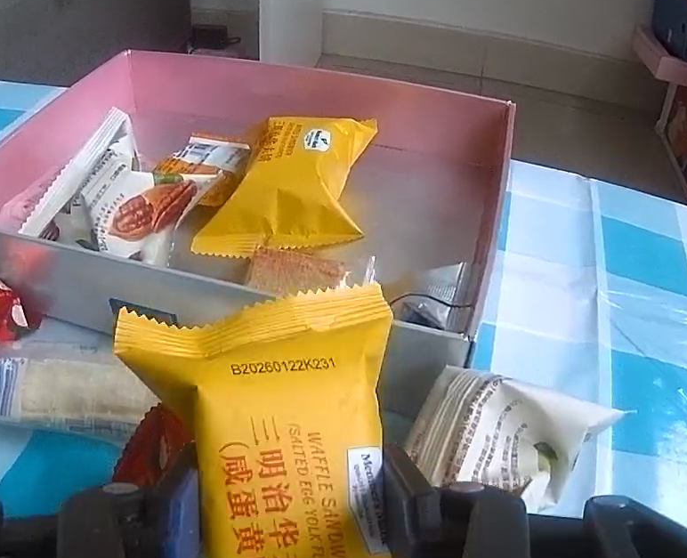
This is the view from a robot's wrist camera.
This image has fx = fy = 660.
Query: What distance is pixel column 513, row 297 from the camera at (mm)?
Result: 307 millimeters
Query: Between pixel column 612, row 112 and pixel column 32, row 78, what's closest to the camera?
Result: pixel column 32, row 78
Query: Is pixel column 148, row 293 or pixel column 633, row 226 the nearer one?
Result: pixel column 148, row 293
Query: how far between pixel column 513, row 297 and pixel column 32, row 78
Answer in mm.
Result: 710 millimeters
